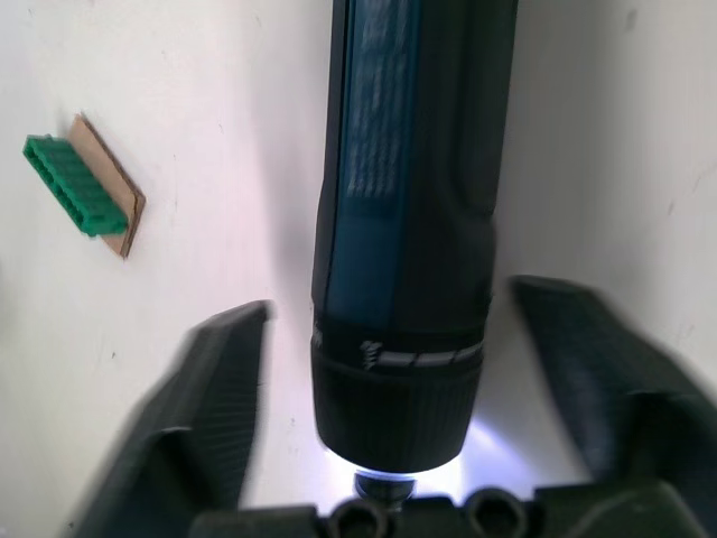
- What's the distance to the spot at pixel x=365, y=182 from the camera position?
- 0.082 m
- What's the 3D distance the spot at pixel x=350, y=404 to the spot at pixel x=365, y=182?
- 0.046 m
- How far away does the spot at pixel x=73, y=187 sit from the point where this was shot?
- 0.168 m
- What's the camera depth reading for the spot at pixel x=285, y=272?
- 0.144 m
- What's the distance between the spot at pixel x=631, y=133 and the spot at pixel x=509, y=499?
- 0.078 m
